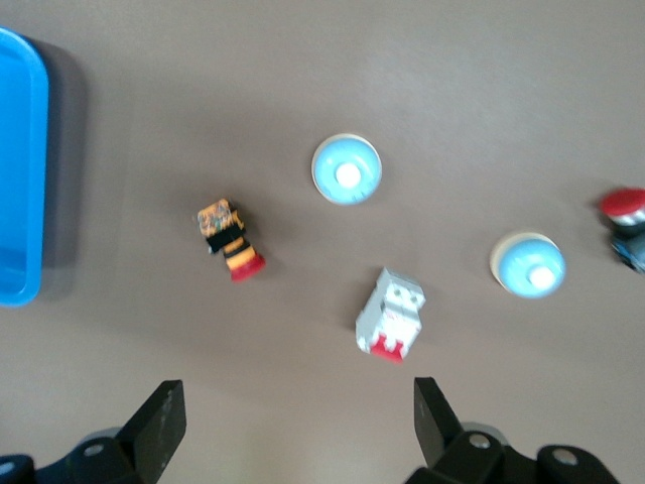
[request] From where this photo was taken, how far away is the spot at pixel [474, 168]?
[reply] Around 36.6 cm.
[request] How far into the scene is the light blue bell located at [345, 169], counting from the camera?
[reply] Around 33.3 cm.
